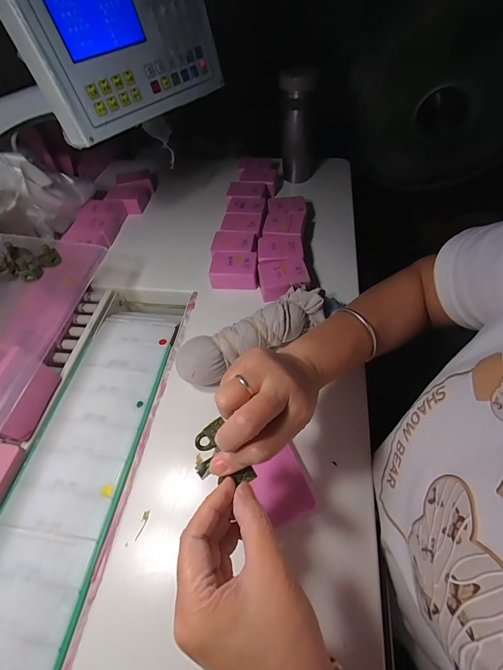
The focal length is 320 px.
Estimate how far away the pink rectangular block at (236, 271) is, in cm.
50.3
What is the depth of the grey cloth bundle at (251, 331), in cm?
41.1
